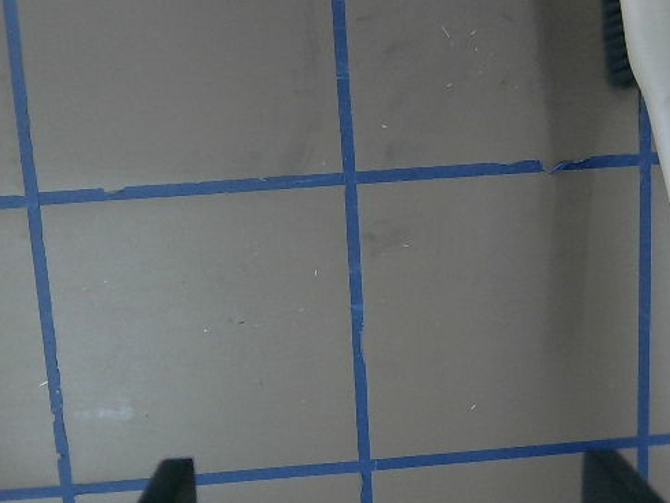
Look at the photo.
(1) How far into the scene is the spot at pixel x=285, y=119, counting from the camera? Measure in millimetres. Tell me briefly.
Solution: Somewhere near 487 millimetres.
(2) Using depth, how far is the spot at pixel x=558, y=77 from the spot at pixel x=567, y=288? Measure in millimetres. Tell me briefly.
Solution: About 169 millimetres apart.
(3) please estimate depth for the spot at pixel x=558, y=77
Measure in millimetres. Answer in a sentence.
Solution: Its depth is about 492 millimetres.
(4) depth of the spot at pixel x=330, y=156
Measure in millimetres. Answer in a sentence.
Solution: It's about 493 millimetres away.
